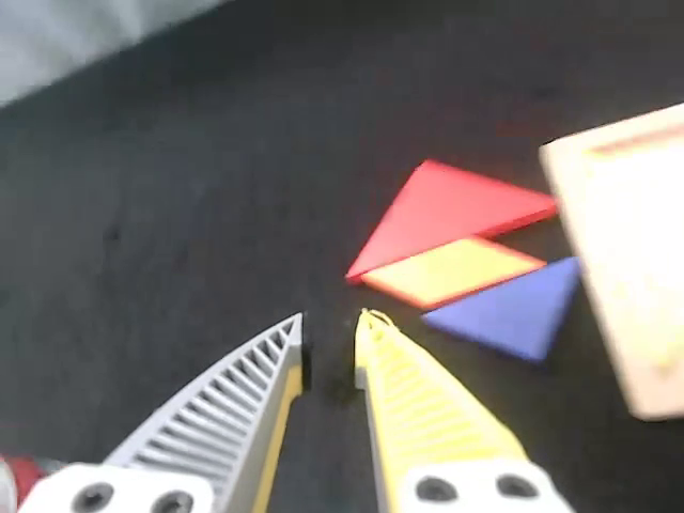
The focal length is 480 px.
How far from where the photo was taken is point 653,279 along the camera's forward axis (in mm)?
186

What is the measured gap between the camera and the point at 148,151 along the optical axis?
335 millimetres

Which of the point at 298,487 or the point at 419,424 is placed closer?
the point at 419,424

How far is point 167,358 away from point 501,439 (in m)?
0.20

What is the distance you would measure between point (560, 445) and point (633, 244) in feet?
0.28

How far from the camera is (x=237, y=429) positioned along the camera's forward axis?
0.09 meters

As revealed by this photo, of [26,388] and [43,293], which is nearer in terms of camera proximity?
[26,388]

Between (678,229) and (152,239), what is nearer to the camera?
(678,229)

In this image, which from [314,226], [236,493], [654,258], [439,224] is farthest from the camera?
[314,226]

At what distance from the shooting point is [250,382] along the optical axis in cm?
10.0

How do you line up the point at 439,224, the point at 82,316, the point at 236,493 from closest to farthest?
the point at 236,493 → the point at 439,224 → the point at 82,316

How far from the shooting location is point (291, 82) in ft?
1.04

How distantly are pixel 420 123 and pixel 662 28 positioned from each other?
4.93 inches

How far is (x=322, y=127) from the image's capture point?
28.8 cm

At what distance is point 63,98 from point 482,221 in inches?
14.57

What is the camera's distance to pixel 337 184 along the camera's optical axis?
0.26m

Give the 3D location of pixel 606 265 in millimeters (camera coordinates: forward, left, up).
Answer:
(193, -109, -6)

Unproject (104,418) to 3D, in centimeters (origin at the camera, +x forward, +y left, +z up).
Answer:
(24.6, 11.4, -8.5)

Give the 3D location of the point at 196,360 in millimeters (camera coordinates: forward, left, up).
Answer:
(242, 67, -55)

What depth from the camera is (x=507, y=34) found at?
272 mm

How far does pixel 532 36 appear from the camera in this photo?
0.27 meters

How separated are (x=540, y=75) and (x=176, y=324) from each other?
0.23 meters
